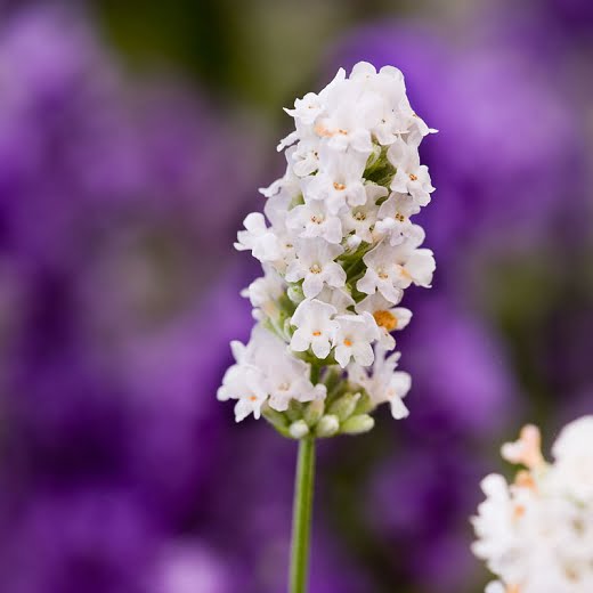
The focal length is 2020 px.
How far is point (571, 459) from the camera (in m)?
0.203
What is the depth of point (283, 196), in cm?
22.6
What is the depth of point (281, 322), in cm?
23.8
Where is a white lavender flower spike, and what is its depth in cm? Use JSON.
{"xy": [335, 258], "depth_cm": 21.9}
